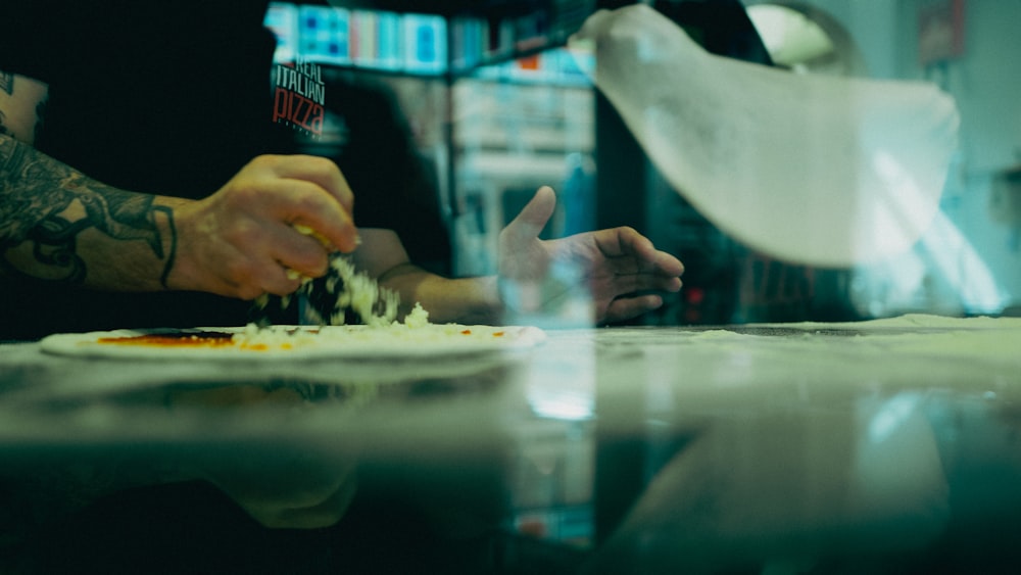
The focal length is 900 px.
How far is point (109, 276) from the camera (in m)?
0.688
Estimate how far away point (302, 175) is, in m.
0.590
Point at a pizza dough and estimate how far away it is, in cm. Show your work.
Position in the image: (298, 343)
Edge pixels: (41, 343), (543, 339)
Apparent span = sqrt((543 - 41)**2 + (343 - 339)**2) = 502 px
Actual span ~ 32.0 cm
Distance from the camera = focal length * actual span / apparent span = 900 * 32.0 / 502 = 57.4 cm
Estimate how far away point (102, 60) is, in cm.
83.5
